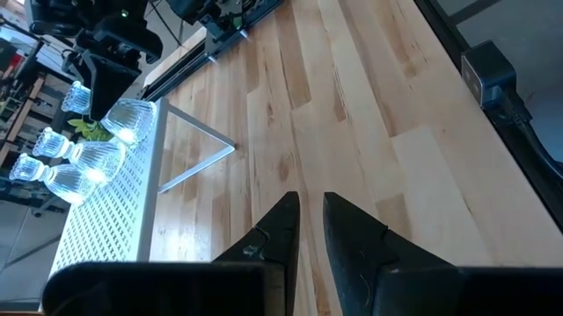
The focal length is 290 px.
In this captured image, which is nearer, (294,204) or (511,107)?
(294,204)

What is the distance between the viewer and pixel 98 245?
0.348 meters

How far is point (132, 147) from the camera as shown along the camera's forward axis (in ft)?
1.318

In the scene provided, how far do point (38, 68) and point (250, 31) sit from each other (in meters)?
4.373

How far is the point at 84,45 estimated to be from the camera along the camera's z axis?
0.319 metres

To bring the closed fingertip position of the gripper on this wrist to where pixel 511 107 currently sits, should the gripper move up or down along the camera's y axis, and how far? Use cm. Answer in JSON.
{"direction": "up", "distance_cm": 6.5}

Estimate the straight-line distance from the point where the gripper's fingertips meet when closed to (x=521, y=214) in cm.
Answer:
23.5

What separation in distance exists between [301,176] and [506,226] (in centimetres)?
23.3

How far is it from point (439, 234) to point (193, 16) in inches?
24.31

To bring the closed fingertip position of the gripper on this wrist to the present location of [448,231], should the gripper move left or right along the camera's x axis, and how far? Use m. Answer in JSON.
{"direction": "right", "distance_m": 0.146}

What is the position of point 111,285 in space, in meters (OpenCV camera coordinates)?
(-0.022, 0.016, 0.035)

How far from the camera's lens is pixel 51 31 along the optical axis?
0.307 meters

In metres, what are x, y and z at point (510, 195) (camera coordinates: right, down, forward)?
(0.202, 0.031, 0.250)

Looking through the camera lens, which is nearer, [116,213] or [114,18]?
[114,18]

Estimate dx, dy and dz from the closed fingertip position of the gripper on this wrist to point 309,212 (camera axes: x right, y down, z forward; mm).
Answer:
(23, 49, 259)

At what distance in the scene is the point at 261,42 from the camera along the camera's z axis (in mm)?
610

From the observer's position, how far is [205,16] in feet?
2.087

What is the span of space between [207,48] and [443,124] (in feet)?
1.937

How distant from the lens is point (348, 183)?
352mm

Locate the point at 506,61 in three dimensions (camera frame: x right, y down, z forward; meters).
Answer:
(0.193, -0.087, 0.245)

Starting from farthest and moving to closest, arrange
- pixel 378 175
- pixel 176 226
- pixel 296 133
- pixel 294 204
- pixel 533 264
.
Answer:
pixel 176 226 > pixel 296 133 > pixel 378 175 > pixel 533 264 > pixel 294 204

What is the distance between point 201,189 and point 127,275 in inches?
20.31

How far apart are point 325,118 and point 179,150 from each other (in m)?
0.372

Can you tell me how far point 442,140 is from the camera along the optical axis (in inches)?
12.00

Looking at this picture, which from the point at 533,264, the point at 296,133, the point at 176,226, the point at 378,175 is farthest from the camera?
the point at 176,226

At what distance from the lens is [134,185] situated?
0.352 metres

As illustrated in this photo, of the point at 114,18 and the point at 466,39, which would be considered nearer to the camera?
the point at 114,18
